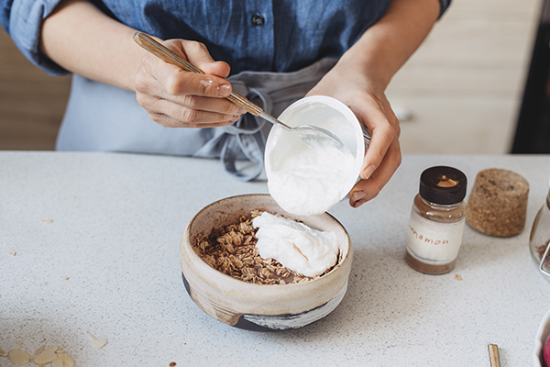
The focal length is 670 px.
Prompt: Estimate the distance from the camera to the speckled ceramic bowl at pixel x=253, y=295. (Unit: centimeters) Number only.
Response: 49.3

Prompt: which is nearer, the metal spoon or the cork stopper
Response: metal spoon

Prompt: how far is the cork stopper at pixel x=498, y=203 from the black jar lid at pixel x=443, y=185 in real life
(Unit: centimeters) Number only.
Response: 10.7

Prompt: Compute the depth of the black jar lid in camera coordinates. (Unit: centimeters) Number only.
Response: 56.4

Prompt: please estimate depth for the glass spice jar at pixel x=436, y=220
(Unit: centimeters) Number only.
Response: 57.8

